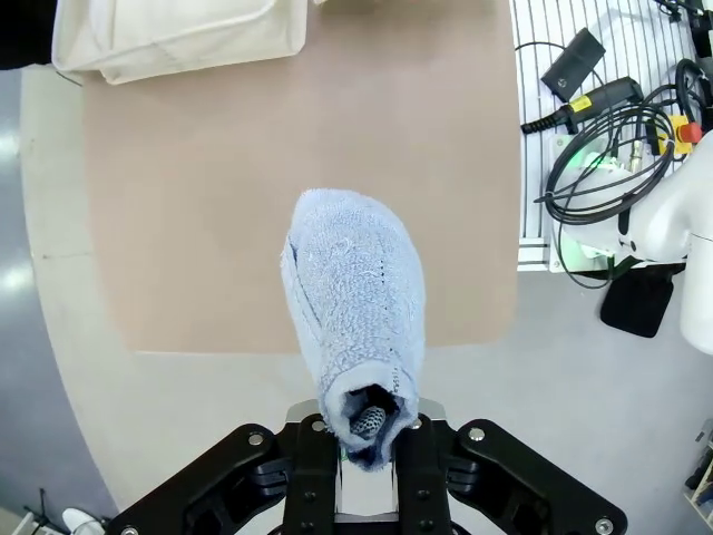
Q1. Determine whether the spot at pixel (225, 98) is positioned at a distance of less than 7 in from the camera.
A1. nope

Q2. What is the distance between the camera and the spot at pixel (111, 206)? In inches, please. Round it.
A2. about 19 in

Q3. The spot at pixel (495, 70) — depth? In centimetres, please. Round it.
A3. about 45 cm

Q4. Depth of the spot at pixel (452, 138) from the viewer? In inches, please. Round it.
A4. about 18 in

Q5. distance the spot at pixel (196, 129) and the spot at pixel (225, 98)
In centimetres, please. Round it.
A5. about 5 cm

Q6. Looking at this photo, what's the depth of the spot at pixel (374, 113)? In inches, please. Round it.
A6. about 18 in

